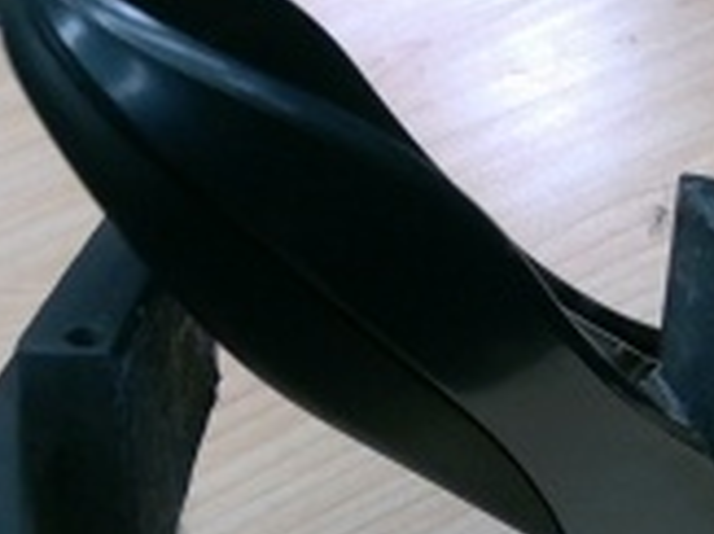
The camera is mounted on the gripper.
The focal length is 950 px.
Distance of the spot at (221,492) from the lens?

Around 11.7 in.

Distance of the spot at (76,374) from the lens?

Around 2.8 in.

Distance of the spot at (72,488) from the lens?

Around 2.9 in.

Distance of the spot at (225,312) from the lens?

Around 2.9 in.

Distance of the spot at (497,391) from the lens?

Around 3.2 in.

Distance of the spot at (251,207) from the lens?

Around 2.6 in.

